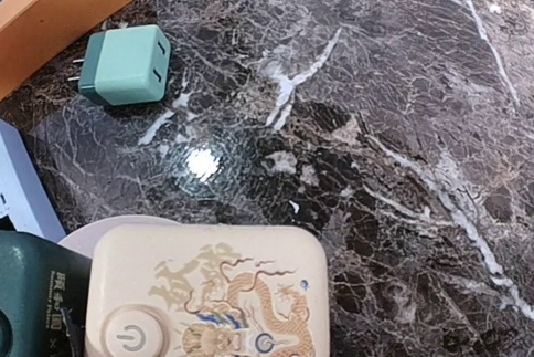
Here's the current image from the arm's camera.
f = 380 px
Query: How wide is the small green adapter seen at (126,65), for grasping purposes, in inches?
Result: Looks like 2.0 inches.
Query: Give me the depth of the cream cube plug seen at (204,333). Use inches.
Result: It's roughly 3.0 inches from the lens.
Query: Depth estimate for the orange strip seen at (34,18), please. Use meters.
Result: Approximately 0.216 meters.
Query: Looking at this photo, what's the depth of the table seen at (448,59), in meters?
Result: Close to 0.171 meters.
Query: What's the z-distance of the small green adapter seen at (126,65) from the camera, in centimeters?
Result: Somewhere near 19.5 centimeters.
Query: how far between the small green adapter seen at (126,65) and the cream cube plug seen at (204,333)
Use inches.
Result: It's about 6.1 inches.
